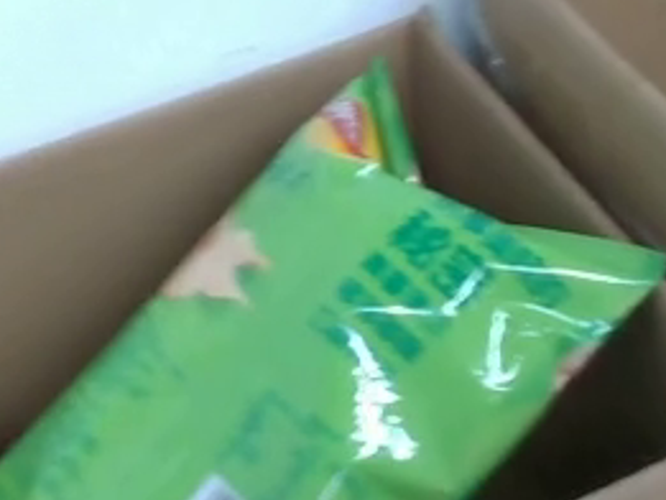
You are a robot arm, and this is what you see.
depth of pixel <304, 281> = 42.3 centimetres
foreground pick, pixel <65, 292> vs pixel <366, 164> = pixel <366, 164>
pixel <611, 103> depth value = 43.7 centimetres
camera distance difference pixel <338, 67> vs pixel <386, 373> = 10.1 centimetres
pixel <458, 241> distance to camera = 41.6 centimetres
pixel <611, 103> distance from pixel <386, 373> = 10.2 centimetres
